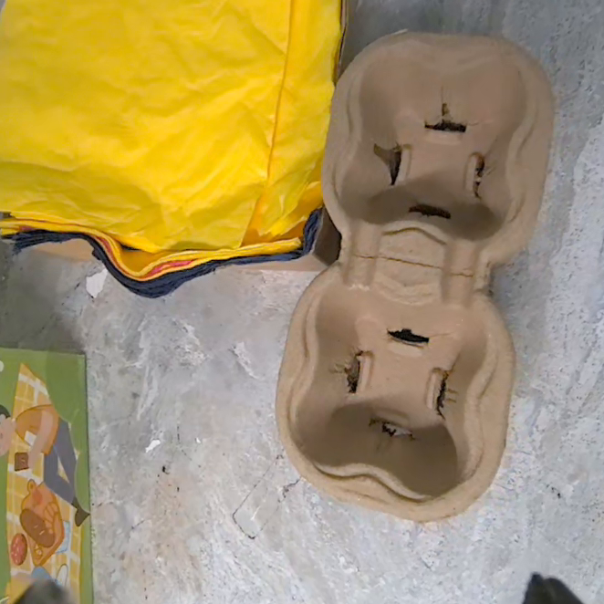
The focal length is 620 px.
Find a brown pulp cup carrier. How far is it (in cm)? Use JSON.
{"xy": [397, 372], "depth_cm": 32.4}
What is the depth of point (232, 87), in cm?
37.4
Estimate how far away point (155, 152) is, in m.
0.386
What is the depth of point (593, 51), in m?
0.360
